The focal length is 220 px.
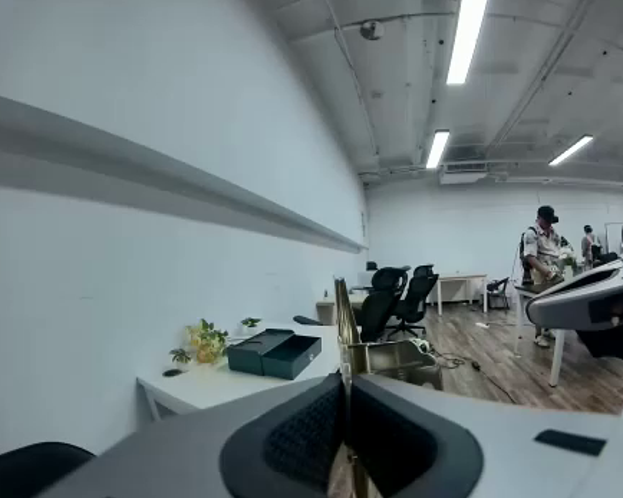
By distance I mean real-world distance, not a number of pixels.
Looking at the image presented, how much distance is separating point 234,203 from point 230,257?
0.303 meters

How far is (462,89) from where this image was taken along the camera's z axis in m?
2.115

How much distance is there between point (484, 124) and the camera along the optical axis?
8.754ft

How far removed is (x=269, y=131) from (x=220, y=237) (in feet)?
2.312

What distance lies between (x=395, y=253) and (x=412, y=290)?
215.4 cm

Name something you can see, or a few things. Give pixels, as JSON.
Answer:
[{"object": "person", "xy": [543, 247]}]

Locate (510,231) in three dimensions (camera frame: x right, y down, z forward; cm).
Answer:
(425.7, -44.8, 356.3)

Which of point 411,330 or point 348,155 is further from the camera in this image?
point 348,155

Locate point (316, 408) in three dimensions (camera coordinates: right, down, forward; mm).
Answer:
(1, 69, 81)

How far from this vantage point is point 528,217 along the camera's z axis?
3.404 meters

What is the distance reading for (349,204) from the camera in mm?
3241

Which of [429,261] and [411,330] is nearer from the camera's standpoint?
[411,330]

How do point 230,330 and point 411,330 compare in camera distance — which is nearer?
point 230,330

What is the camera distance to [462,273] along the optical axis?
385.5 centimetres

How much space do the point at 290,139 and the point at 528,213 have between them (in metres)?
5.276

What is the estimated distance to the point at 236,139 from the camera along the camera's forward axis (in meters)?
0.965

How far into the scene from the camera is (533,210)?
337.5 centimetres

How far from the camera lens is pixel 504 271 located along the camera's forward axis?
11.534 feet
